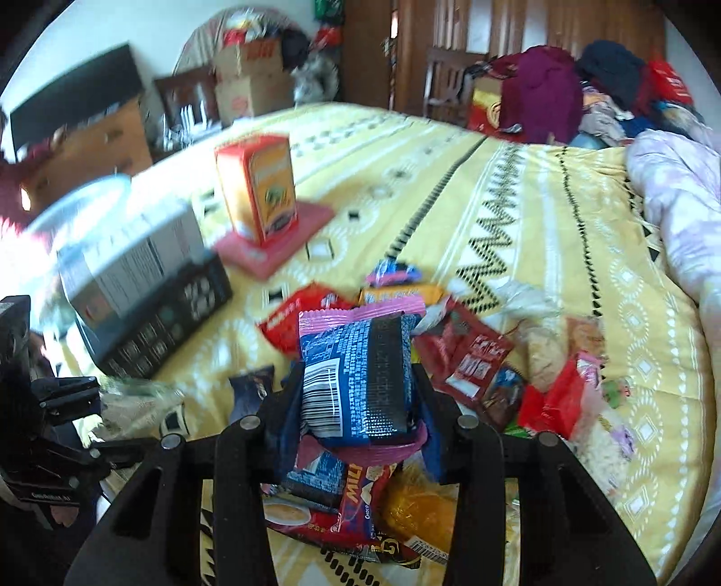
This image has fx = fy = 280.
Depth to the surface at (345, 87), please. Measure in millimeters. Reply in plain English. About 2071mm from the camera.
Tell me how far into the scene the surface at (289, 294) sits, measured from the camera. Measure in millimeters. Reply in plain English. Approximately 328mm.
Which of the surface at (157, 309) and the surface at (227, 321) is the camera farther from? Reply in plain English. That's the surface at (227, 321).
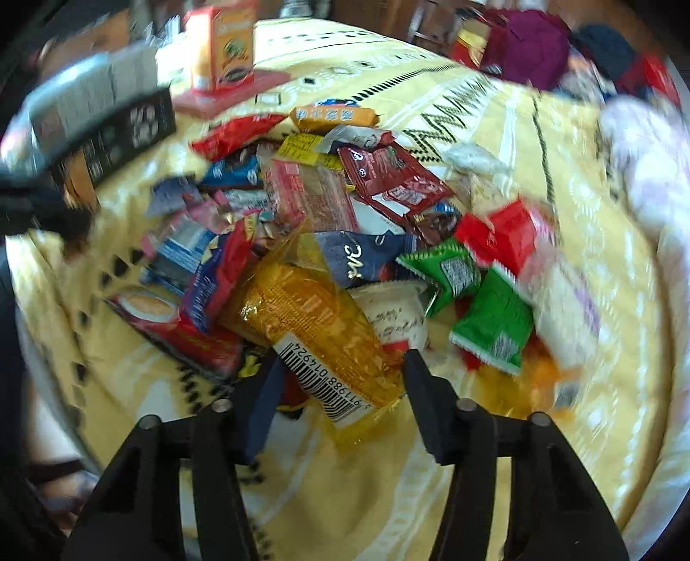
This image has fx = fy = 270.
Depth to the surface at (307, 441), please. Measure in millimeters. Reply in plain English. About 115mm from the camera.
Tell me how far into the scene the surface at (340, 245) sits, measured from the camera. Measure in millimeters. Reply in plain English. Approximately 157mm.
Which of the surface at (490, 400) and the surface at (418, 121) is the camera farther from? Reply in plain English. That's the surface at (418, 121).
